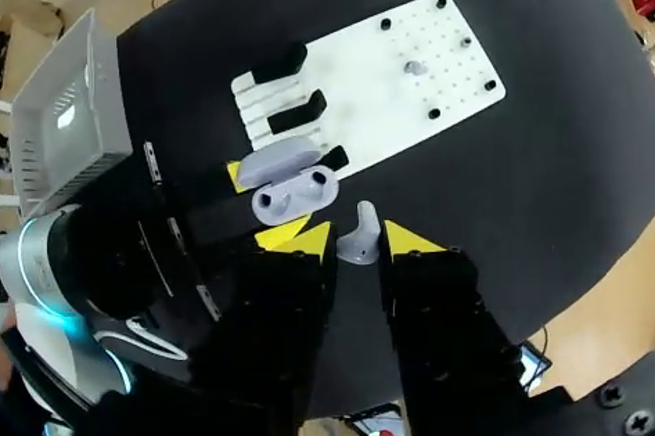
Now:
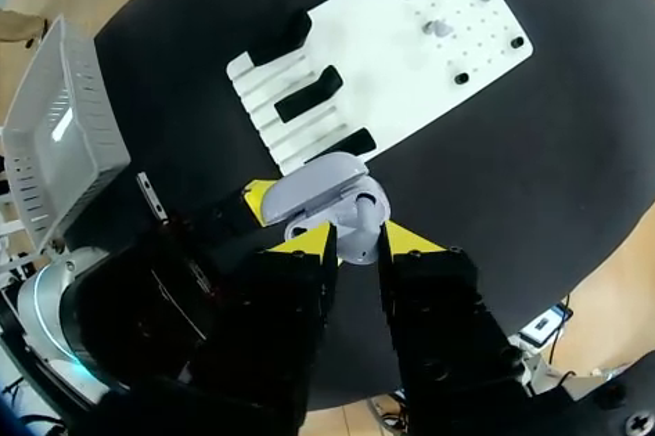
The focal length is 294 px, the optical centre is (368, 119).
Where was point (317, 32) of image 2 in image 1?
[312, 63]
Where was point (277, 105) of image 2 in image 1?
[270, 119]
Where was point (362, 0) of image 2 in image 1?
[353, 39]
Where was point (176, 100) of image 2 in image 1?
[183, 104]
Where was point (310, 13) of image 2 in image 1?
[308, 45]
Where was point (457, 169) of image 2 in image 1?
[424, 196]
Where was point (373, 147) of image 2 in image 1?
[346, 163]
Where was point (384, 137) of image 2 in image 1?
[357, 156]
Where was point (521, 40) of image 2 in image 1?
[494, 84]
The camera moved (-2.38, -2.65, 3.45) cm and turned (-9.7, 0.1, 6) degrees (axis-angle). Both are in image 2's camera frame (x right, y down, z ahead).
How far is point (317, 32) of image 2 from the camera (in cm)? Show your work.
Match in image 1: (312, 63)
Lens distortion: small
Without the rotation = (312, 63) rotated by (9.7, -0.1, -6) degrees = (300, 16)
Parallax in x = 300 - 317 = -17 px
Pixels from centre = 300 - 368 = -68 px
Depth = (focal length * move right - pixels from centre * move ahead) / parallax = (294 * (-2.38) - (-68) * 3.45) / (-17) = (-699.72 - (-234.6)) / (-17) = -465.12 / (-17) = 27.4 cm
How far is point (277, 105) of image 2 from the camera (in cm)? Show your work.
Match in image 1: (270, 119)
Lens distortion: small
Without the rotation = (270, 119) rotated by (9.7, -0.1, -6) degrees = (266, 79)
Parallax in y = 79 - 105 = -26 px
Pixels from centre = 79 - 119 = -40 px
Depth = (focal length * move down - pixels from centre * move ahead) / parallax = (294 * (-2.65) - (-40) * 3.45) / (-26) = (-779.1 - (-138)) / (-26) = -641.1 / (-26) = 24.7 cm
